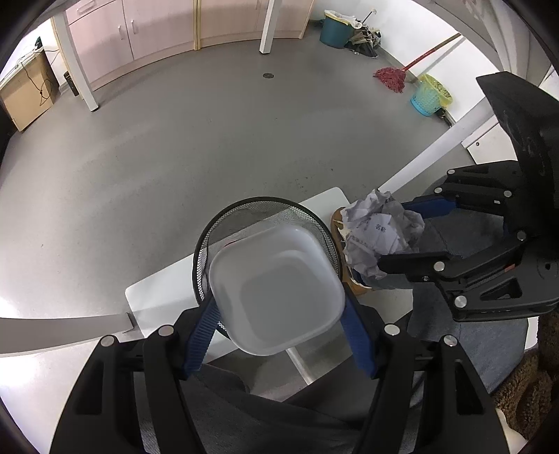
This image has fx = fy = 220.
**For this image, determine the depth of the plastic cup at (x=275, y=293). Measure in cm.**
10.6 centimeters

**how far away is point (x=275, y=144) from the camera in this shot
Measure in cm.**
78.3 centimeters

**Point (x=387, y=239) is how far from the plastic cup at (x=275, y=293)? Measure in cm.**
8.3 centimeters

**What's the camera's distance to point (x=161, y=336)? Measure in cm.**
6.9 centimeters

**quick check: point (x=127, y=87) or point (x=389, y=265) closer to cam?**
point (x=389, y=265)

